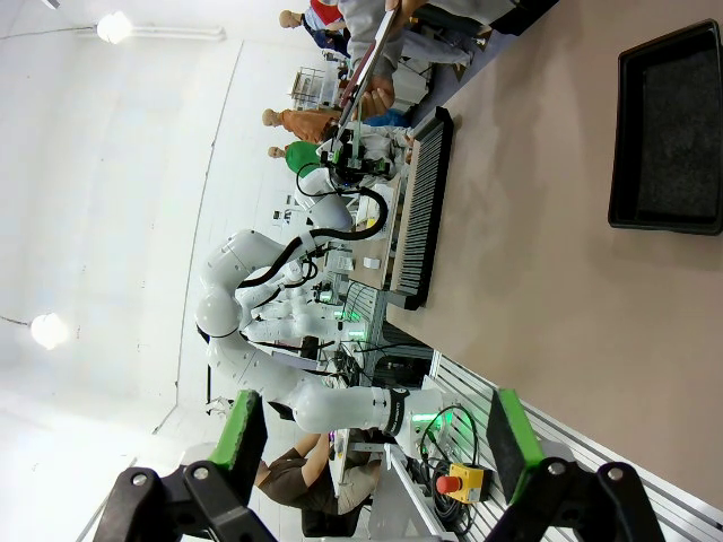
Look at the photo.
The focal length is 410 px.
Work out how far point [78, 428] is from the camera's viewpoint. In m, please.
Looks like 3.633 m.
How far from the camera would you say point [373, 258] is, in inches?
Looks like 89.0 in.
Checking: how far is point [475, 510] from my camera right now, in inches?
Approximately 30.1 in.
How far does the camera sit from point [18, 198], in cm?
Somewhere near 413.8 cm.
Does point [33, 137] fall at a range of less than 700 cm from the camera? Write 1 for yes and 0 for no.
1
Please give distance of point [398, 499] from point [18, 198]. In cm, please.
Around 610.7 cm.
